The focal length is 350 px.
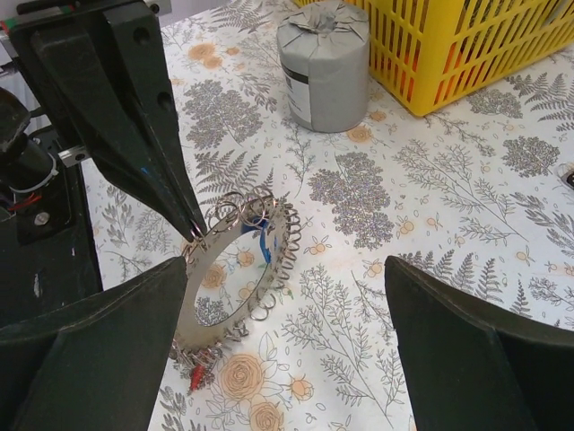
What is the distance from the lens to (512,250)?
34.3 cm

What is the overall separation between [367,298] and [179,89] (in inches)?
16.50

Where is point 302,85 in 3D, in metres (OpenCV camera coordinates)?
(0.017, -0.149, 0.393)

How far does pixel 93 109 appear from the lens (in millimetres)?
169

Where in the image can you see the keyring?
[230, 225]

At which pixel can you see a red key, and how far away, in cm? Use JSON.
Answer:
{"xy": [195, 378], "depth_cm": 32.0}

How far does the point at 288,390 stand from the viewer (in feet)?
1.010

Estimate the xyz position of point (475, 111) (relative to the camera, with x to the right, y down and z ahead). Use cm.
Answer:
(23.7, -13.5, 43.9)

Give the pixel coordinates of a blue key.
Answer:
[265,247]

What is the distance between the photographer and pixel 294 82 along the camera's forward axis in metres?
0.397

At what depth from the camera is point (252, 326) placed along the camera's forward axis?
0.340 m

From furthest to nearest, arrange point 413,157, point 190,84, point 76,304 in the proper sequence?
point 190,84 > point 413,157 > point 76,304

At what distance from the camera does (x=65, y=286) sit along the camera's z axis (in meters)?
0.392

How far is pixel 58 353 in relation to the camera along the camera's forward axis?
67 mm

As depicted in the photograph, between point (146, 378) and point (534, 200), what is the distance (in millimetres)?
405

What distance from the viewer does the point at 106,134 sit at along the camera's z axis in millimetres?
176

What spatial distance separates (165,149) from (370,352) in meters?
0.244

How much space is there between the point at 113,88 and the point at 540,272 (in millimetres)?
380

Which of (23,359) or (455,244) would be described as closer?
(23,359)

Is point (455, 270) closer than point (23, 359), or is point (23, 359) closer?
point (23, 359)
